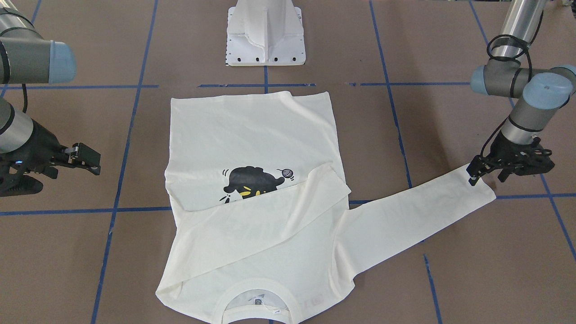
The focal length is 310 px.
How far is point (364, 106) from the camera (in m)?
0.979
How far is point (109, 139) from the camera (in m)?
0.896
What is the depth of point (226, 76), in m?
1.012
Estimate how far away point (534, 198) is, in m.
0.881
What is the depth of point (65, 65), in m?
0.563
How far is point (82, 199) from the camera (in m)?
0.816
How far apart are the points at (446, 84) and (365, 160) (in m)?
0.415
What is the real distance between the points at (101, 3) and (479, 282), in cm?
148.8
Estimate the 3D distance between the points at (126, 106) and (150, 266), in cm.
48.8
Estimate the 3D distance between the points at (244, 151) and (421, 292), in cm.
58.5
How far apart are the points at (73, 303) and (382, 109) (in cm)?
97.2
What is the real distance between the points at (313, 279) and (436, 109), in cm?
65.8
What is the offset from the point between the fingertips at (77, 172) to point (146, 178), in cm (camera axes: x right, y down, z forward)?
6.3, 2.2, 18.6
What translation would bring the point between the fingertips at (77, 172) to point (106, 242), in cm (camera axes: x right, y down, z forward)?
-0.5, 17.8, 11.6
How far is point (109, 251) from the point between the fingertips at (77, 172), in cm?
22.3
